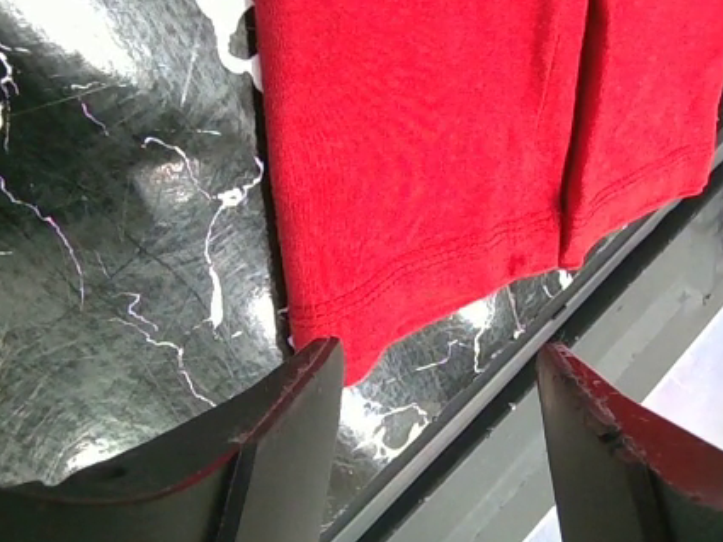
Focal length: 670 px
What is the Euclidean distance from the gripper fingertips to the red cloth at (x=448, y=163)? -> 0.09 meters
